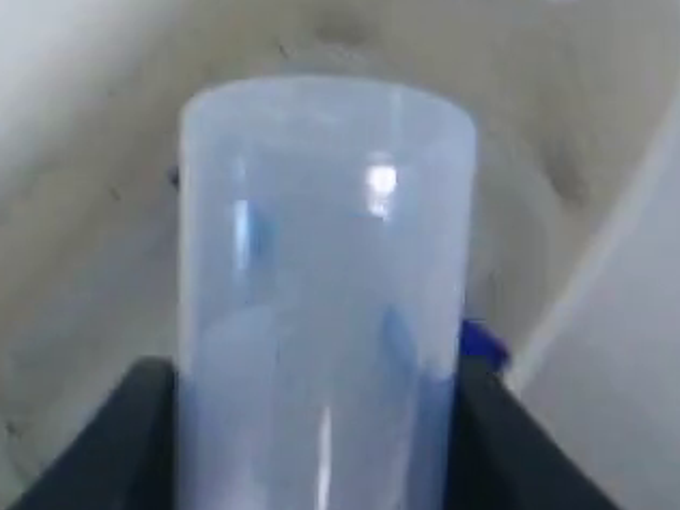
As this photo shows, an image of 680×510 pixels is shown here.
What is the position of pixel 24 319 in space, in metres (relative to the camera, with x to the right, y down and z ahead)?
(-0.114, 0.023, 0.384)

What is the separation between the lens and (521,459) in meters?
0.094

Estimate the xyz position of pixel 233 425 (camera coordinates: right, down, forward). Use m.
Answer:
(-0.010, 0.016, 0.100)

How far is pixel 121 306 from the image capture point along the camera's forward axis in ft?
1.299

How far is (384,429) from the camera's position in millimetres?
100

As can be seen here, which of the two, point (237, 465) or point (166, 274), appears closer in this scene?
point (237, 465)

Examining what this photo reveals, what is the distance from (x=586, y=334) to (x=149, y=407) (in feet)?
1.013

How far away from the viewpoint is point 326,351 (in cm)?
10.0

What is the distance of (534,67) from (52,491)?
0.305 metres

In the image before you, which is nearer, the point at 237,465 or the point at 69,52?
the point at 237,465

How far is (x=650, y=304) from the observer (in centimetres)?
39.4

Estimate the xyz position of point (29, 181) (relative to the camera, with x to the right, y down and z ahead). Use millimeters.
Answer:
(-103, -24, 348)

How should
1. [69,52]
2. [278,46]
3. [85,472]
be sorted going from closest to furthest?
1. [85,472]
2. [69,52]
3. [278,46]

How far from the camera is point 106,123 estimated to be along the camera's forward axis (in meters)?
0.366

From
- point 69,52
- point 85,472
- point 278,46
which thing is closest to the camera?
point 85,472

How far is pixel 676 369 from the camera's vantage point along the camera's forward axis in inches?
15.12

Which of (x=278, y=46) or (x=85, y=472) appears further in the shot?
(x=278, y=46)

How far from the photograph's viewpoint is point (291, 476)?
0.317 feet

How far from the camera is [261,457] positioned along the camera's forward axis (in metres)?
0.097

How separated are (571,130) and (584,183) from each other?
0.066 ft

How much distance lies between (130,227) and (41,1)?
0.369 feet

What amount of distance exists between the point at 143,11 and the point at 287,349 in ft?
0.880

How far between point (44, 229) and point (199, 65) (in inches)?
3.26
